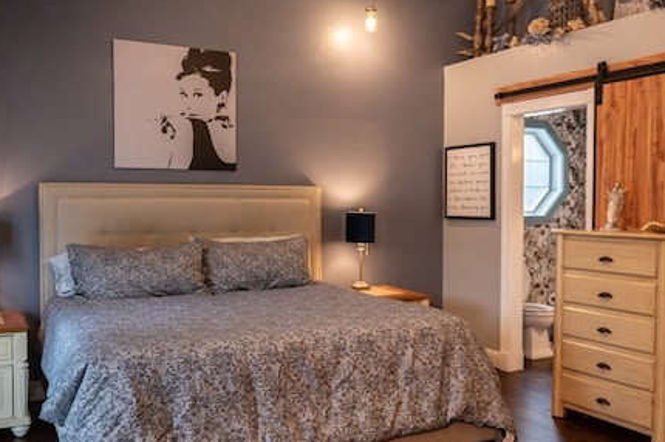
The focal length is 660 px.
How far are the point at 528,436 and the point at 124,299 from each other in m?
2.37

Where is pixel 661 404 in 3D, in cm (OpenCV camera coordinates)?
(166, 92, 332)

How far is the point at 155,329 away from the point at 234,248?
1414 mm

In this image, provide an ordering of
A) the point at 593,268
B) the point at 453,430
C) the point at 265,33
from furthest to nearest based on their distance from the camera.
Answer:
the point at 265,33 → the point at 593,268 → the point at 453,430

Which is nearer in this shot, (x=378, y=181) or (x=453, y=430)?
(x=453, y=430)

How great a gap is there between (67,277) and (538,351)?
12.1 feet

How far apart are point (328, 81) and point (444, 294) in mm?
2005

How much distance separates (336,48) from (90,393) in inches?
137

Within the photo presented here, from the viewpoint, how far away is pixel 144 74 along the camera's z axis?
4448 mm

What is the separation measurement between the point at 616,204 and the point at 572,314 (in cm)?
71

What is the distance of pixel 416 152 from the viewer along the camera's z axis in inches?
215

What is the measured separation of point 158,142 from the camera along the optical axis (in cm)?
450

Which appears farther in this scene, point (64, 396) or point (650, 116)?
point (650, 116)

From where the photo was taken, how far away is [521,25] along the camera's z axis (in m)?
5.30

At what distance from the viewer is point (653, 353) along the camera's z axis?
133 inches

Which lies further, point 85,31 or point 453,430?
point 85,31

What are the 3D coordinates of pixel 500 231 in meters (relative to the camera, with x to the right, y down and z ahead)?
(1.27, 0.08, 5.00)

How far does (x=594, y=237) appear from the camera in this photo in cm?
371

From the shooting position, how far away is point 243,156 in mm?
4789

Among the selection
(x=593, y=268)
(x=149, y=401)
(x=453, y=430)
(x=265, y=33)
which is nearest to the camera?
(x=149, y=401)

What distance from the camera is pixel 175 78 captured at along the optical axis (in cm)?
453

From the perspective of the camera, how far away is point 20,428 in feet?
11.7

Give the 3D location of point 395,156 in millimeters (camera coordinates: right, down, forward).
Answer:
(508, -520, 5373)
